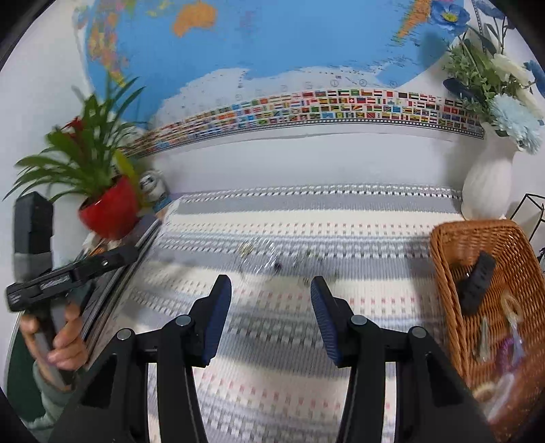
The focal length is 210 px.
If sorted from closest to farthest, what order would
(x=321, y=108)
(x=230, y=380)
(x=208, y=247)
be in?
(x=230, y=380)
(x=321, y=108)
(x=208, y=247)

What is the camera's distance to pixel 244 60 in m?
0.26

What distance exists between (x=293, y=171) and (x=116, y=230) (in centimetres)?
39.8

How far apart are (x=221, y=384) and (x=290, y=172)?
1.185ft

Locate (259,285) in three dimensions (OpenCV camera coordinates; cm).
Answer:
(-1.7, 7.8, 27.2)

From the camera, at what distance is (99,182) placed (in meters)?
0.31

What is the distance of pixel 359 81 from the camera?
236 millimetres

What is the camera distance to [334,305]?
0.295ft

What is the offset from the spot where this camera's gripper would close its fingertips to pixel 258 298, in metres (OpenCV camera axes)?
(-0.018, 0.055, 0.129)

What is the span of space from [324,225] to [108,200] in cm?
41.1

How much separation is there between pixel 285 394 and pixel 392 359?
162 mm

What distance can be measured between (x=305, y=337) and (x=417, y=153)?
1.105ft

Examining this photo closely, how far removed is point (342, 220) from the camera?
0.31 meters

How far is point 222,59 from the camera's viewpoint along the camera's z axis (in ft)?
0.85

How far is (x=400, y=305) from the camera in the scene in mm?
199

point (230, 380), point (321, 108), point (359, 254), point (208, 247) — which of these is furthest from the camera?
point (208, 247)

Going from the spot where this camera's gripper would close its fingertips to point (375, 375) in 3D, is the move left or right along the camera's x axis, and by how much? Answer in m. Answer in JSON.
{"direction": "right", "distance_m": 0.031}

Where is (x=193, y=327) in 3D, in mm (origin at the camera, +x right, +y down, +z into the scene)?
(-31, 40, 73)

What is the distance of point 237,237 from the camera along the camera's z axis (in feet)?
1.13

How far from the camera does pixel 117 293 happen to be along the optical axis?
30.6 centimetres

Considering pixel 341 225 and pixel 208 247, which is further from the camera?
pixel 208 247

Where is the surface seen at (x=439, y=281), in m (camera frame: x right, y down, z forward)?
(0.160, 0.052, 0.146)

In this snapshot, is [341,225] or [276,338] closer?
[276,338]

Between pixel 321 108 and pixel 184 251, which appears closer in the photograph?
pixel 321 108

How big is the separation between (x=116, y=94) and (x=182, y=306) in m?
0.46

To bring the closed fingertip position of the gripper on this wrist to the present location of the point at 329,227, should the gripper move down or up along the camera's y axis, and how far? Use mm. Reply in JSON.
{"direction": "up", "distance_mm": 36}

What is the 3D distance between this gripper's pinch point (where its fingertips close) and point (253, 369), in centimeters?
13.8
